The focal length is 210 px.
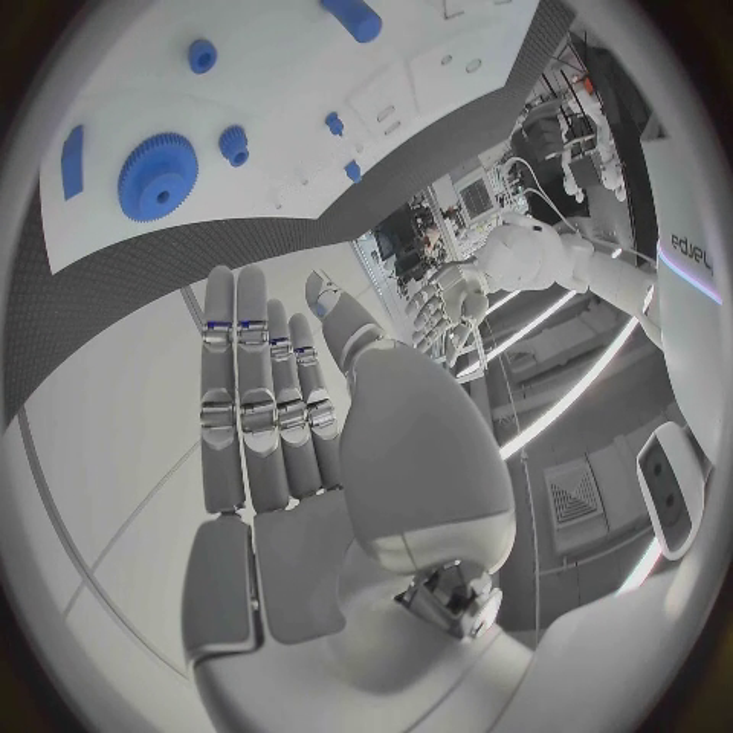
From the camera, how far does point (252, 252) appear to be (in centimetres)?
31.7

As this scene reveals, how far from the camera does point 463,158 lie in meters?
0.394

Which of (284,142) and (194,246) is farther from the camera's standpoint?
(194,246)

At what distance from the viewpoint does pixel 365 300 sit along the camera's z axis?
141.0 centimetres

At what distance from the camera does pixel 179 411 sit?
0.717 m

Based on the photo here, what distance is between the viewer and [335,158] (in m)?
0.213

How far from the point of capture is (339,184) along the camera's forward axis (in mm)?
285

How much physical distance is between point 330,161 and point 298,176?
4.5cm

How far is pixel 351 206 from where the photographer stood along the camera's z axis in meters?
0.408

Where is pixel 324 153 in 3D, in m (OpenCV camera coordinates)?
(-0.040, -0.205, 0.194)

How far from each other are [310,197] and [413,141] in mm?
192

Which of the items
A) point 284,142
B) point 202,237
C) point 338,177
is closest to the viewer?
point 284,142

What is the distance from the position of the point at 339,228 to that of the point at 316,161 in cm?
30.7

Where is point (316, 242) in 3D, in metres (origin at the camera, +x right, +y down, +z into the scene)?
(-0.107, -0.259, 0.489)

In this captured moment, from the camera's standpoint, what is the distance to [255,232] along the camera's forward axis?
0.267 m

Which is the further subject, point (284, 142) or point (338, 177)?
point (338, 177)

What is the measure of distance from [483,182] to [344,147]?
2579 millimetres

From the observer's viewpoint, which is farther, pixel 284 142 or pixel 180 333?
pixel 180 333

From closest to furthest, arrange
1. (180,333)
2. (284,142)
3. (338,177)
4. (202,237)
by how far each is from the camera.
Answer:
(284,142) → (202,237) → (338,177) → (180,333)

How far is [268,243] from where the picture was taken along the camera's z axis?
325mm

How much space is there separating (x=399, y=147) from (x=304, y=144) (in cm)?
19.3

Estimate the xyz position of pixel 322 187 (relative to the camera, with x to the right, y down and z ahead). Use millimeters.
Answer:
(-54, -220, 266)

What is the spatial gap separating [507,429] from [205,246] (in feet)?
9.344
